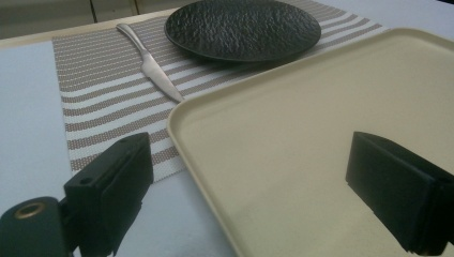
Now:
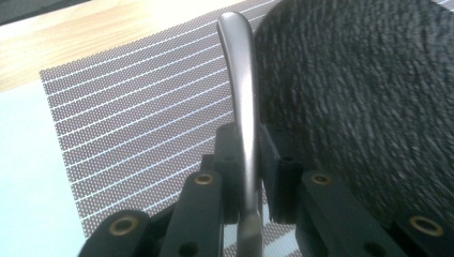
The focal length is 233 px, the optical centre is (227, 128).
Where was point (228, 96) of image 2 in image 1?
[160, 43]
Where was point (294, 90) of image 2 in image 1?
[195, 33]
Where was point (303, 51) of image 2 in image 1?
[204, 22]
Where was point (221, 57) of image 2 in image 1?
[159, 31]
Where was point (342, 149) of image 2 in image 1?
[218, 49]
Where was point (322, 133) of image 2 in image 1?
[208, 45]
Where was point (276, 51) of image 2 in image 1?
[187, 20]
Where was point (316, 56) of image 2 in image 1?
[211, 23]
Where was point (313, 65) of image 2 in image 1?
[208, 26]
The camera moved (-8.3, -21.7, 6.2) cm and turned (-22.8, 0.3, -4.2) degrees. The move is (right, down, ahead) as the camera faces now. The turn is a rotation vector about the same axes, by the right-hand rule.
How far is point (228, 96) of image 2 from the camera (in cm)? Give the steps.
Same point in image 1: (160, 43)
Lens distortion: small
With the camera's turn undone = (160, 43) rotated by (22.8, -0.3, 4.2) degrees = (152, -95)
Shift in y = -95 - 96 = -191 px
Pixels from centre = -95 - 128 = -223 px
Depth = (focal length × move down - pixels from centre × move ahead) / shift = (233 × (-21.7) - (-223) × 6.2) / (-191) = (-5056.1 - (-1382.6)) / (-191) = -3673.5 / (-191) = 19.2 cm
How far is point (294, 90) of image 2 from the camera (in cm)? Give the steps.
Same point in image 1: (195, 33)
Lens distortion: small
With the camera's turn undone = (195, 33) rotated by (22.8, -0.3, 4.2) degrees = (197, -108)
Shift in y = -108 - 90 = -198 px
Pixels from centre = -108 - 128 = -236 px
Depth = (focal length × move down - pixels from centre × move ahead) / shift = (233 × (-21.7) - (-236) × 6.2) / (-198) = (-5056.1 - (-1463.2)) / (-198) = -3592.9 / (-198) = 18.1 cm
